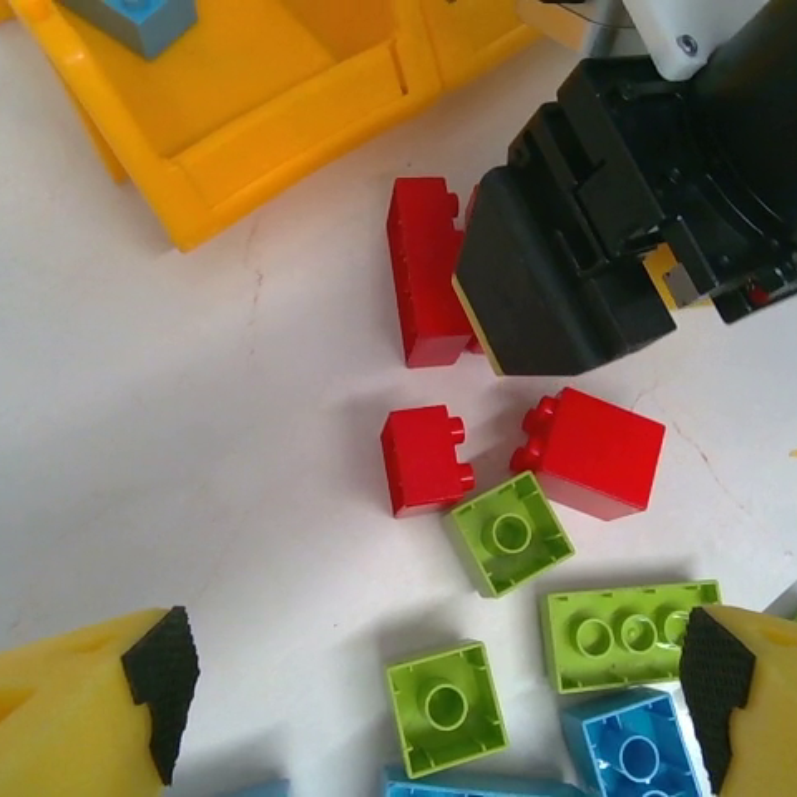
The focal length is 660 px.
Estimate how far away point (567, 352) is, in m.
0.171
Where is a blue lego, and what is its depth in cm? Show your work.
Position in the image: (625, 738)
Edges: (579, 770), (682, 737)
Apparent span = sqrt((682 - 579)**2 + (770 - 737)**2) = 108 px
Physical span ~ 3.4 cm
Depth = focal length * physical span / apparent span = 660 * 3.4 / 108 = 20.8 cm
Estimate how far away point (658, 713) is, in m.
0.207
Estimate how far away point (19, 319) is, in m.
0.234
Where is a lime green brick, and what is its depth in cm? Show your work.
Position in the image: (610, 638)
Edges: (629, 589), (637, 685)
Apparent span = sqrt((637 - 629)**2 + (685 - 589)**2) = 96 px
Physical span ~ 3.1 cm
Depth = focal length * physical span / apparent span = 660 * 3.1 / 96 = 21.3 cm
